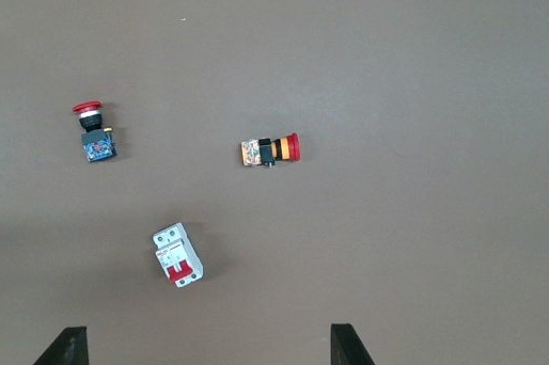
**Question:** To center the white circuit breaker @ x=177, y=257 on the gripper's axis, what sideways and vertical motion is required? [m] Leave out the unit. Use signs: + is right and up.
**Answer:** [-0.059, -0.077]

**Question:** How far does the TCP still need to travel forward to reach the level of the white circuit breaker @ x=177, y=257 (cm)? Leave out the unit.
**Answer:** 35.3

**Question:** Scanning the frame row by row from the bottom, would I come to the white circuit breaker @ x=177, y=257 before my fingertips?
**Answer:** no

